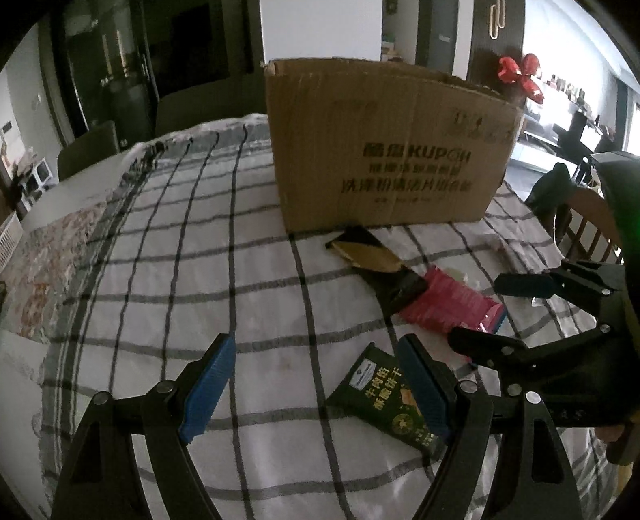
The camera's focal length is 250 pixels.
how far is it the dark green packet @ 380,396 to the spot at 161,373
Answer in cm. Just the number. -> 15.9
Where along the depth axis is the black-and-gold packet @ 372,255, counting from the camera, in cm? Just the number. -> 20.1
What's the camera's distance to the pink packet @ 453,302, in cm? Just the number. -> 16.4
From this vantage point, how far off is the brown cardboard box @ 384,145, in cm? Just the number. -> 17.0
